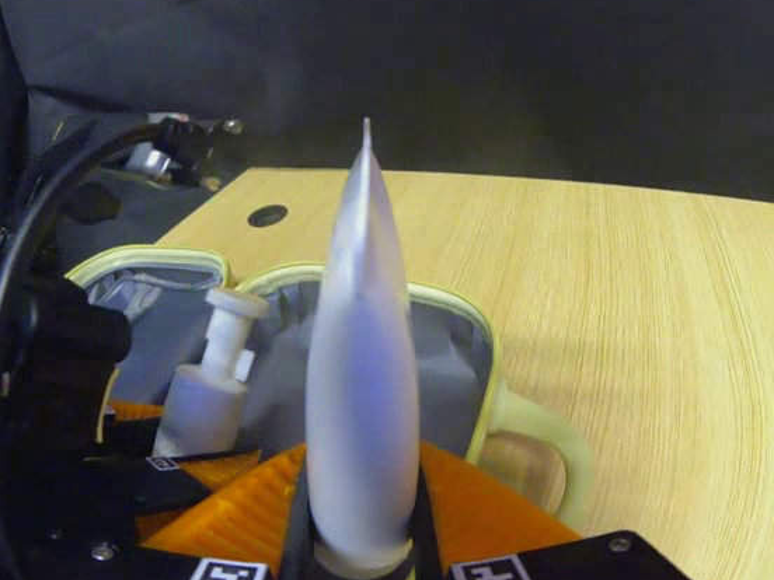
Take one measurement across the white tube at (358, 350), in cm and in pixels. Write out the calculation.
True span ≈ 2.4 cm
Endpoints: (310, 350), (414, 350)
Apparent span = 414 - 310 = 104 px
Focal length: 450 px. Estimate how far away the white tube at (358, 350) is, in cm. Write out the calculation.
Distance from the camera = focal length * true span / apparent span = 450 * 2.4 / 104 = 10.4 cm
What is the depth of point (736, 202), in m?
0.389
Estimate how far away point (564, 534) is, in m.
0.075
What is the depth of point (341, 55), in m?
0.449
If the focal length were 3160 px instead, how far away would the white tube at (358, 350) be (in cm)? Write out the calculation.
Distance from the camera = focal length * true span / apparent span = 3160 * 2.4 / 104 = 72.9 cm
